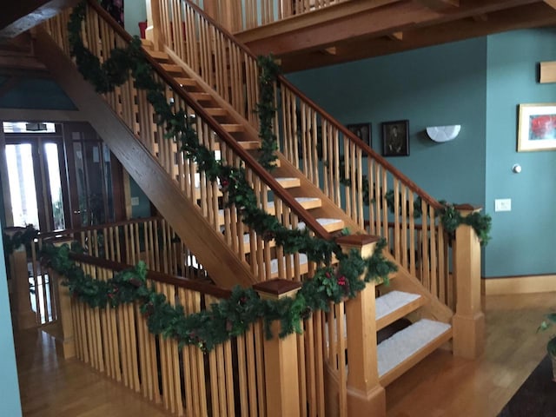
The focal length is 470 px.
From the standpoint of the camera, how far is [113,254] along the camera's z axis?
5758 millimetres

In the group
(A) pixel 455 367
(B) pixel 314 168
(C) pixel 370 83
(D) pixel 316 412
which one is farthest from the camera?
(C) pixel 370 83

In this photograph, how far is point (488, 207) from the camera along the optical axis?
5.03 meters

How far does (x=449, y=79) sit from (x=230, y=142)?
2990mm

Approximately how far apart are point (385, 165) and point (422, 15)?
1285mm

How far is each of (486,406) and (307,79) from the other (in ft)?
15.3

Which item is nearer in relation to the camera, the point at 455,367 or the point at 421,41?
the point at 455,367

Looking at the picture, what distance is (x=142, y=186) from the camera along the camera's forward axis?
4074 mm

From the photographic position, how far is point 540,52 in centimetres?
488

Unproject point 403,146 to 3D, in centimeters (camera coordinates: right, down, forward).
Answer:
(148, -73, 551)

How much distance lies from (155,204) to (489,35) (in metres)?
3.73

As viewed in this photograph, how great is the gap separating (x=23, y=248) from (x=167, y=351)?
8.33ft

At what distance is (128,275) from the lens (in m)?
2.98

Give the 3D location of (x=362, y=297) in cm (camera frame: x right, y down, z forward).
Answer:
(48, 50, 264)

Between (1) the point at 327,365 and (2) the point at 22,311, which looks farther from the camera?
(2) the point at 22,311

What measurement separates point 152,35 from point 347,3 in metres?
2.61

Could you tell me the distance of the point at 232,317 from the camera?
2.35 meters

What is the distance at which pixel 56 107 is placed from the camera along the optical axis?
21.9 feet

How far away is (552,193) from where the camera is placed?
505 cm

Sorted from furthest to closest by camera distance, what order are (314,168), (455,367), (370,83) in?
1. (370,83)
2. (314,168)
3. (455,367)

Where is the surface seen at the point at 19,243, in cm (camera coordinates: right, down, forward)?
(-250, 34, 452)

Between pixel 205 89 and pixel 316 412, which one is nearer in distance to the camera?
pixel 316 412

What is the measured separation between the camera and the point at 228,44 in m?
5.13
